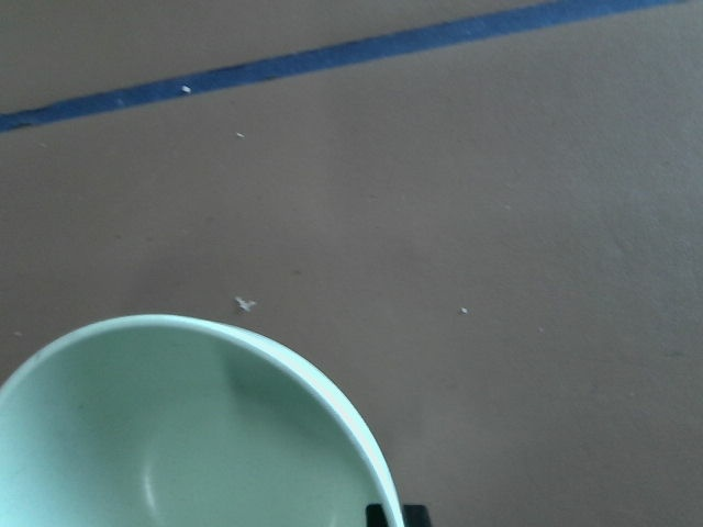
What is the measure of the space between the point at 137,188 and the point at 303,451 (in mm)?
145

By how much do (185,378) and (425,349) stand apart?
97 mm

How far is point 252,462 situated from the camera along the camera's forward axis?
0.20 m

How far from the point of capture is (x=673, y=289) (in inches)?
7.69

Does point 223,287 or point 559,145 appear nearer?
point 559,145

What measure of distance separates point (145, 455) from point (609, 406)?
182mm

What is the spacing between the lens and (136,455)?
0.20 metres

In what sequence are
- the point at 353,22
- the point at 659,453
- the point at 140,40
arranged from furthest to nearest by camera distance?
the point at 140,40 > the point at 353,22 > the point at 659,453

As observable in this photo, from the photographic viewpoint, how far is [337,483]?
0.20m

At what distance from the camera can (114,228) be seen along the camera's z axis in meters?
0.24

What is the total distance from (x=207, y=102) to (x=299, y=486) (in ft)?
0.57

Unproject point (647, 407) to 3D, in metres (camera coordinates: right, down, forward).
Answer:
(0.114, 0.056, 0.196)

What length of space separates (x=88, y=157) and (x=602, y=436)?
0.26 m

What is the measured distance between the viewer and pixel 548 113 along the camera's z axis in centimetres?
20.7

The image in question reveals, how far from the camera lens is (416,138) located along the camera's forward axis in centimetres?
21.7

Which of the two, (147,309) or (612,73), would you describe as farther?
(147,309)

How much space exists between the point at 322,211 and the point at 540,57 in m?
0.11

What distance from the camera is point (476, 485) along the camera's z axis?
0.680 feet

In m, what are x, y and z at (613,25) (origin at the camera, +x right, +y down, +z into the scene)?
(0.104, -0.095, 0.203)

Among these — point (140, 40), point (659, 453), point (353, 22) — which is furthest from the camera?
point (140, 40)

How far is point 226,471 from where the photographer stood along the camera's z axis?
200mm

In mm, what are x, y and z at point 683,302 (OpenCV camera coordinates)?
(127, 16, 195)

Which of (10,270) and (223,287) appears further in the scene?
(10,270)
